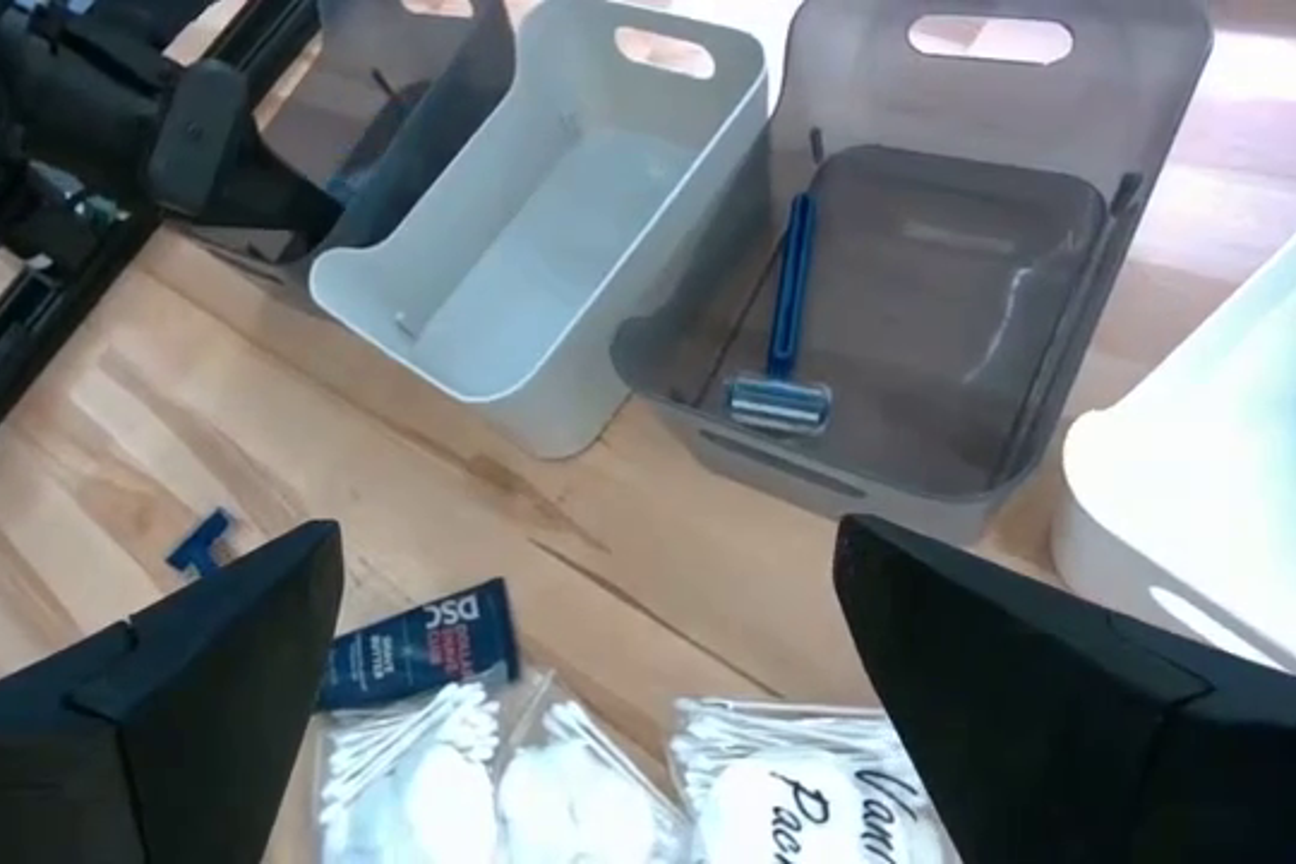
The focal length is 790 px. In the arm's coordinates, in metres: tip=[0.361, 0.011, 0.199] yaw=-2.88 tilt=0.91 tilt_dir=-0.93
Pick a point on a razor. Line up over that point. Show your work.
Razor: pixel (790, 298)
Where the gripper would land: (808, 717)
Gap right in the picture ≈ 0.017 m, ignoring height (the point only appears left of the landing spot because of the viewpoint)
Gap up in the picture ≈ 0.171 m
Picture right, in the arm's axes = (cos(yaw), sin(yaw)) = (cos(-2.88), sin(-2.88)) = (-0.966, -0.259)
Picture up, in the arm's axes = (-sin(yaw), cos(yaw)) = (0.259, -0.966)
Move = gap right · picture right + gap up · picture up = 0.017 · (-0.966, -0.259) + 0.171 · (0.259, -0.966) = (0.028, -0.170) m
New position = tip + move = (0.361, 0.011) + (0.028, -0.170) = (0.389, -0.159) m
Distance to move = √(0.028² + (-0.170)²) = 0.172 m
Already lined up (within 0.02 m)? 0.172 ≥ 0.02, so no
